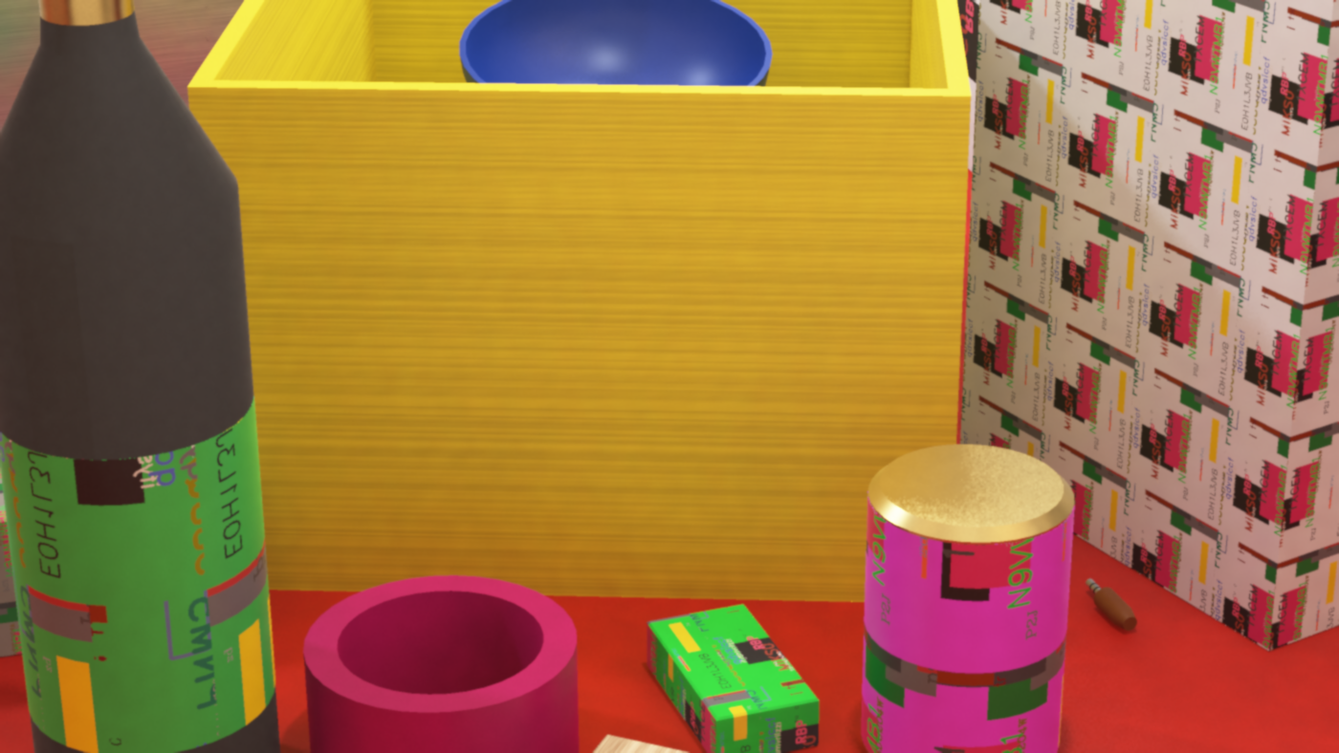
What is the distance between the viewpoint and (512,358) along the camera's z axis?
1093mm

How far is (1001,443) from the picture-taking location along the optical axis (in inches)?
47.76

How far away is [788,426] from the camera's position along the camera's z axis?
1.10 m

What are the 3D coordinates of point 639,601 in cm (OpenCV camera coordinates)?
(-1.2, 9.3, 113.2)

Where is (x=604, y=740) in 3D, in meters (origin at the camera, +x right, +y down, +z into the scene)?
(-0.023, 0.130, 0.975)

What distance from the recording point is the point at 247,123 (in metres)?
1.06

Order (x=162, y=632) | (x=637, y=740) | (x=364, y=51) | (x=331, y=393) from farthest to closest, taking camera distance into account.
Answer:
(x=364, y=51), (x=331, y=393), (x=637, y=740), (x=162, y=632)

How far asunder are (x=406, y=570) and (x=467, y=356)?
4.02 inches

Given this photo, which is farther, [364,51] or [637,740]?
[364,51]

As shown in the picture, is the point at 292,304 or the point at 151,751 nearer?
the point at 151,751

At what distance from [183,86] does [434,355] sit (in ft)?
2.00

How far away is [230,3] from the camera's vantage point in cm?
163.7

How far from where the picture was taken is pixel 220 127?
105.9cm

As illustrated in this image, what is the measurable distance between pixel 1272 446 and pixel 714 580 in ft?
0.76

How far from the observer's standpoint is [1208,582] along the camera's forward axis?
111.4 centimetres

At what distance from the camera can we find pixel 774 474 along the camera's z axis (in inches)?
43.65

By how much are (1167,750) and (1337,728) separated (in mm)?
69
